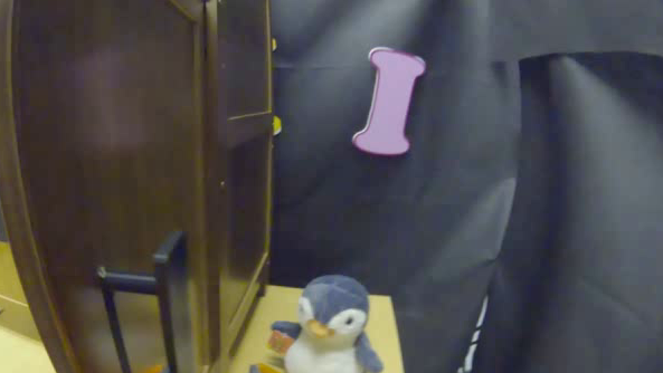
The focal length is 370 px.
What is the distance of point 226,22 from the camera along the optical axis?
34.2cm

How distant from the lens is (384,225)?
935mm

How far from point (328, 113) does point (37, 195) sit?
78.8 cm

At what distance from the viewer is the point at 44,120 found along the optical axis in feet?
0.28

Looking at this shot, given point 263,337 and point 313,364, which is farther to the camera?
point 263,337

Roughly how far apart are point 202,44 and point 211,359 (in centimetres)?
45.4

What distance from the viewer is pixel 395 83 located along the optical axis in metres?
0.84

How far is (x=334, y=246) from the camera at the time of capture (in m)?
0.93

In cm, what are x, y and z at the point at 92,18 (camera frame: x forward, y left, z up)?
(11.0, 9.0, 8.7)

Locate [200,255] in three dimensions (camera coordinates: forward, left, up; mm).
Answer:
(354, 138, -83)

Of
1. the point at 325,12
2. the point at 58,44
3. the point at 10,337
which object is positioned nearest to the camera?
the point at 58,44

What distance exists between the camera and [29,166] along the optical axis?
0.08 m

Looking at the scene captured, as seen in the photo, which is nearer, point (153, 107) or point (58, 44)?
point (58, 44)

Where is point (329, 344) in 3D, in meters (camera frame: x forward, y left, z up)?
(0.444, -0.009, -0.239)

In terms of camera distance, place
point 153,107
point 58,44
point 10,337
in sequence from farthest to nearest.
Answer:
1. point 10,337
2. point 153,107
3. point 58,44

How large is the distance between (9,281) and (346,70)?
871 mm

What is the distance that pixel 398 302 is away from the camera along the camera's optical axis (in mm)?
986

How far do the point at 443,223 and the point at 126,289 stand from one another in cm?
91.8

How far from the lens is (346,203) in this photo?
906 mm

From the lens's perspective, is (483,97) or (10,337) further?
(483,97)

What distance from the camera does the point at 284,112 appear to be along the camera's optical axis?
82.6cm

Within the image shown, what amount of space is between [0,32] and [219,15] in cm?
29.2

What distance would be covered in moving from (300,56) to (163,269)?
0.79m
